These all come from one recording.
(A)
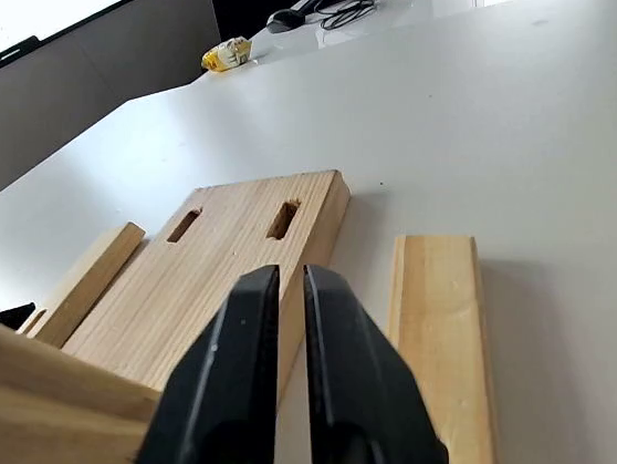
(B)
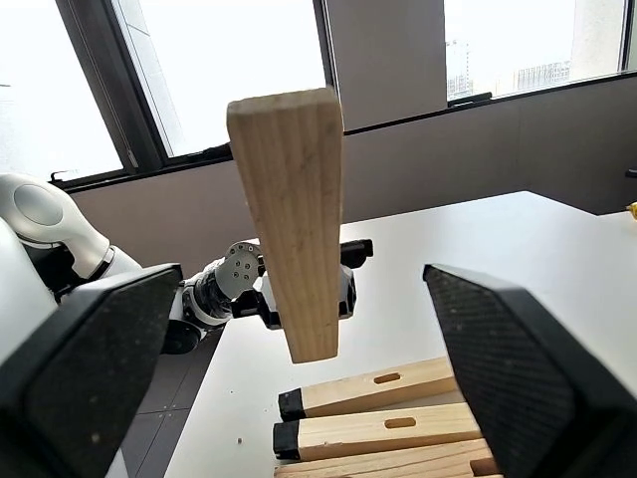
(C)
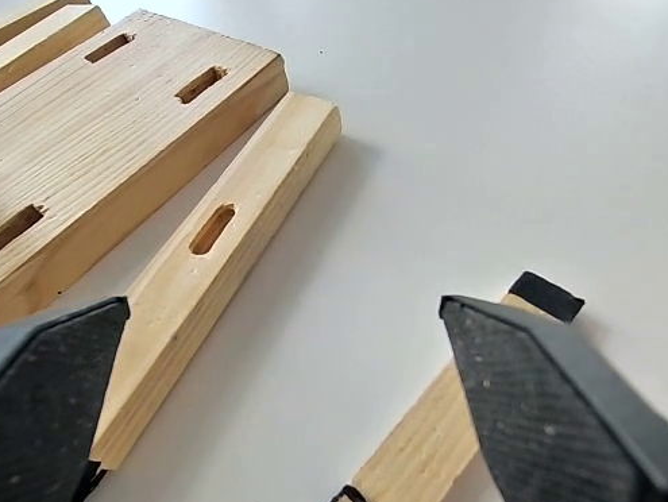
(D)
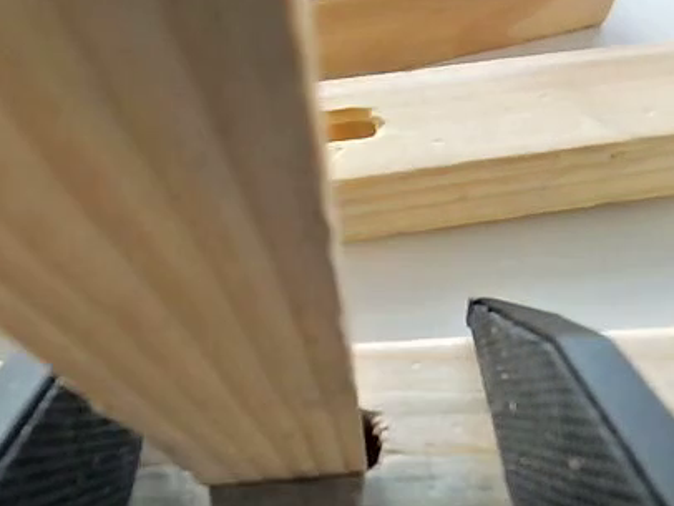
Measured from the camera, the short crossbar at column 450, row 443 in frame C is 13 cm away.
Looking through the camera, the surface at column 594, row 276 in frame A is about 14 cm away.
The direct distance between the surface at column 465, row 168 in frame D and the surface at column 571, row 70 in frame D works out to 4 cm.
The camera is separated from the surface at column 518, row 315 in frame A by 13 cm.
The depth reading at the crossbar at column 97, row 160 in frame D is 3 cm.
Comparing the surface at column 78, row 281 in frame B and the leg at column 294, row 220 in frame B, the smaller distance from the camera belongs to the leg at column 294, row 220 in frame B.
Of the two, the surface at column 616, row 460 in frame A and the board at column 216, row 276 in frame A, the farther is the board at column 216, row 276 in frame A.
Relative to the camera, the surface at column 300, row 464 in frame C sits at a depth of 14 cm.
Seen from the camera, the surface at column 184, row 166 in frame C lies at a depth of 22 cm.
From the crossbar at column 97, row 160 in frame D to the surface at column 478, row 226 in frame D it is 10 cm.
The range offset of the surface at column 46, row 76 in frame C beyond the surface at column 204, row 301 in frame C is 9 cm.
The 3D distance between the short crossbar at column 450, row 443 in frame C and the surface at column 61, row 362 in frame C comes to 12 cm.
